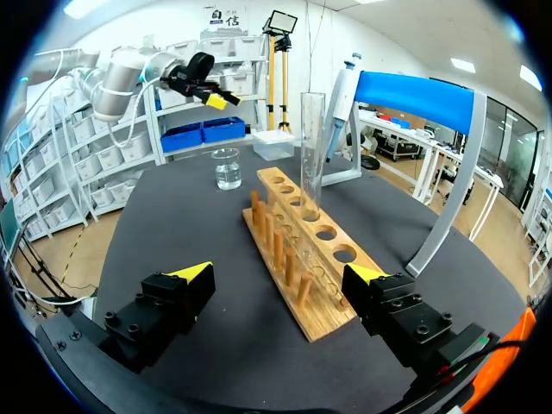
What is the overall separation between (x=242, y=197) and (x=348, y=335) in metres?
0.32

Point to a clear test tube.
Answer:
(310, 151)

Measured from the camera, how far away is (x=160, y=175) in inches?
19.79

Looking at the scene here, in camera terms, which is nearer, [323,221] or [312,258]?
[323,221]

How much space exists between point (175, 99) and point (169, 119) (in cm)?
63.5

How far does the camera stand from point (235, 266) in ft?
0.78

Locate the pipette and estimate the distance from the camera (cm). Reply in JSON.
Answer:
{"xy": [343, 91], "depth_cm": 26.8}

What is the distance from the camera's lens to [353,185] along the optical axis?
0.42m

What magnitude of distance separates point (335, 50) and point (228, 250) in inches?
124.53

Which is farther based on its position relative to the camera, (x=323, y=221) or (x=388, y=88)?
(x=388, y=88)

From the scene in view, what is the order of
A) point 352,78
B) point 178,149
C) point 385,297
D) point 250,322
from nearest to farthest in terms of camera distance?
point 385,297, point 250,322, point 352,78, point 178,149

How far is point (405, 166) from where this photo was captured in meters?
2.58

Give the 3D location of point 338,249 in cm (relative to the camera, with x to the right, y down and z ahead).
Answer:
(5.4, 4.4, 15.6)

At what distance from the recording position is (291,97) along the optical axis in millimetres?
2221

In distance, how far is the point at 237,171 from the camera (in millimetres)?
402

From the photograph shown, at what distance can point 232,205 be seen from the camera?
36.0 cm

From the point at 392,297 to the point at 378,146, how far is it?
3520mm

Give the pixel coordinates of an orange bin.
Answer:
(491, 371)

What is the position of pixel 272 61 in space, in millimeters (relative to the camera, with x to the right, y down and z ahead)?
(-70, -1312, 1346)

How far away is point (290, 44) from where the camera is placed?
4.519ft

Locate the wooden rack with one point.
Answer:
(302,250)
